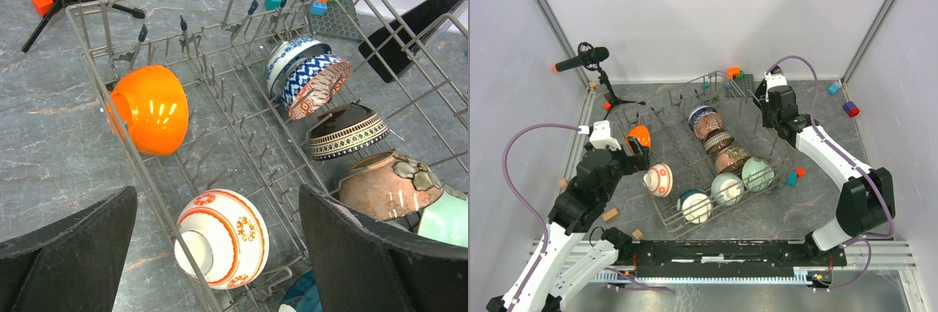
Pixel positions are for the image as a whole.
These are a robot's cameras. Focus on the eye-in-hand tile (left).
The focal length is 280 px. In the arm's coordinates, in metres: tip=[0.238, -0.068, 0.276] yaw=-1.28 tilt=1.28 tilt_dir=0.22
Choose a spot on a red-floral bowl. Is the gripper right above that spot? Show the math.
Red-floral bowl: at (222, 237)
Where the gripper would land: (185, 229)
Offset right in the picture ≈ 0.036 m
Offset up in the picture ≈ -0.009 m
Picture right, in the arm's axes = (cos(yaw), sin(yaw)) = (cos(-1.28), sin(-1.28)) = (0.287, -0.958)
Picture up, in the arm's axes = (-sin(yaw), cos(yaw)) = (0.958, 0.287)
Move = offset right × picture right + offset up × picture up = 0.036 × (0.287, -0.958) + (-0.009) × (0.958, 0.287) = (0.002, -0.037) m
Goal = tip + move = (0.238, -0.068) + (0.002, -0.037) = (0.240, -0.105) m
Distance to move = √(0.002² + (-0.037)²) = 0.037 m
Lined up (within 0.02 m)? 0.037 ≥ 0.02, so no
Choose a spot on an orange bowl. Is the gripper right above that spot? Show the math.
Orange bowl: at (152, 108)
Where the gripper would land: (185, 229)
Offset right in the picture ≈ -0.042 m
Offset up in the picture ≈ 0.128 m
Picture right, in the arm's axes = (cos(yaw), sin(yaw)) = (cos(-1.28), sin(-1.28)) = (0.287, -0.958)
Picture up, in the arm's axes = (-sin(yaw), cos(yaw)) = (0.958, 0.287)
Move = offset right × picture right + offset up × picture up = -0.042 × (0.287, -0.958) + 0.128 × (0.958, 0.287) = (0.111, 0.077) m
Goal = tip + move = (0.238, -0.068) + (0.111, 0.077) = (0.349, 0.009) m
Distance to move = √(0.111² + 0.077²) = 0.135 m
Lined up (within 0.02 m)? 0.135 ≥ 0.02, so no
